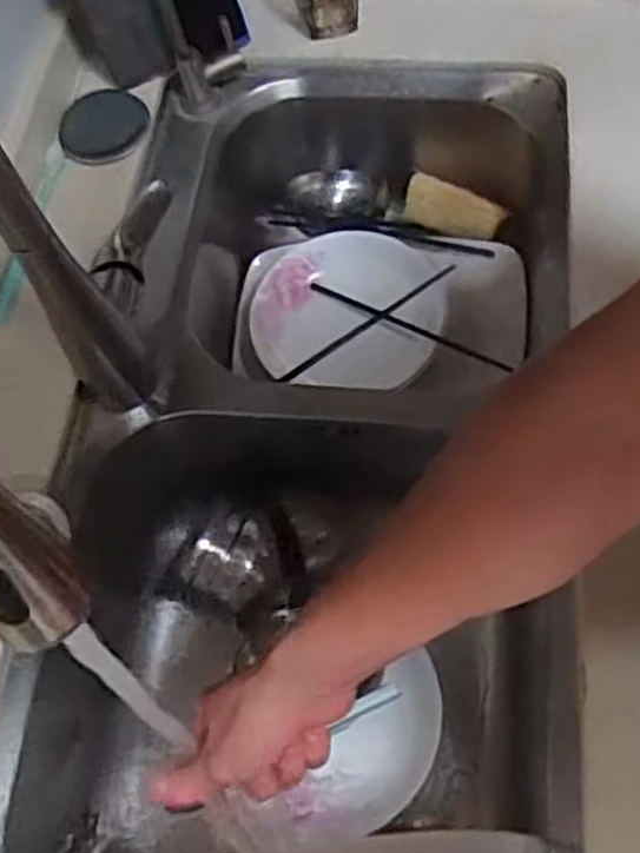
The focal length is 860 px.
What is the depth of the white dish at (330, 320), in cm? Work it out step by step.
Edge pixels: (239, 310), (447, 310)
Actual size ≈ 21.0 cm
Size in pixels = 447 − 239 = 208 px
Distance = focal length × actual size ÷ size in pixels = 860 × 21.0 ÷ 208 = 86.8 cm
